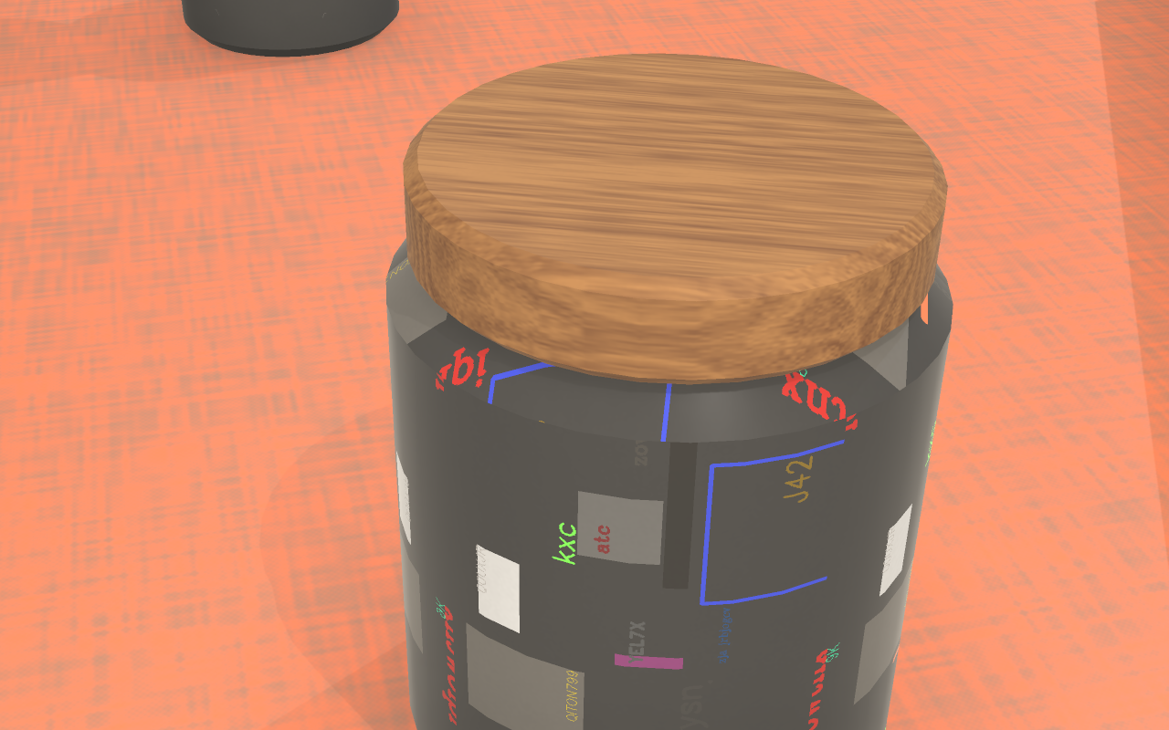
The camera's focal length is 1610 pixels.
Does the point at <653, 46> appear closer to the camera than the jar near <663, 397> in this picture? -> No.
Does the point at <811, 118> appear closer to the camera than the point at <97, 294> in this picture? -> Yes.
Does the point at <476, 148> appear closer to the camera than the point at <386, 451> in this picture? -> Yes.
